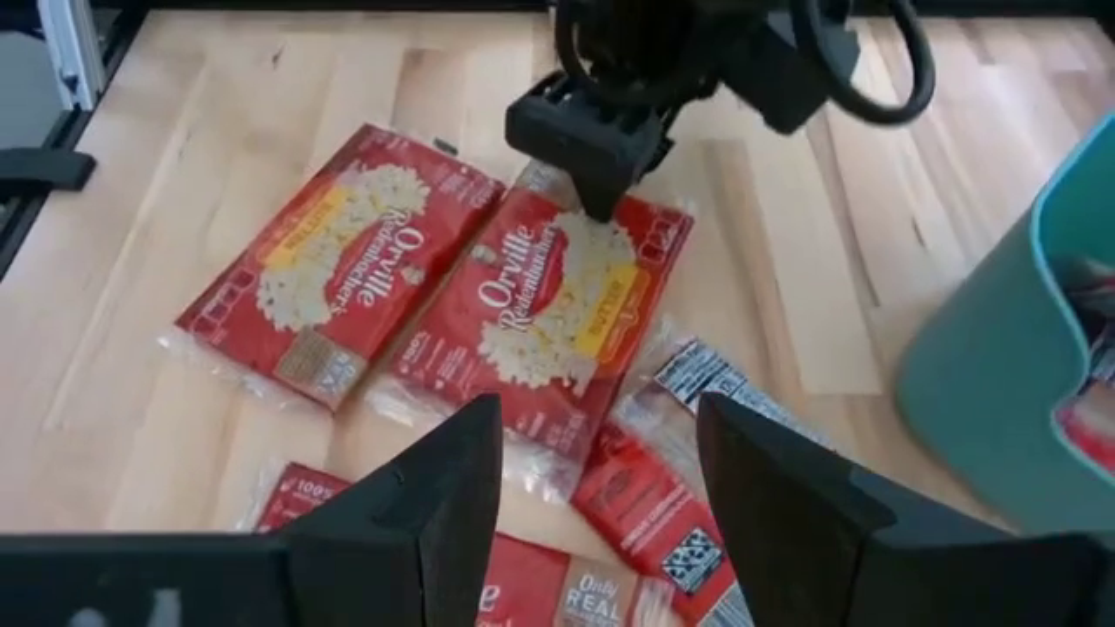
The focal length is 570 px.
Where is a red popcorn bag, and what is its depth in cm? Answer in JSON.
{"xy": [304, 307], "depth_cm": 28.6}
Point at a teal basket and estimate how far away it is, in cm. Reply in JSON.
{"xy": [993, 368], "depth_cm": 20.8}
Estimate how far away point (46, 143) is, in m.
0.348
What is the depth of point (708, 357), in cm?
28.4
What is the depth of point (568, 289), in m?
0.295
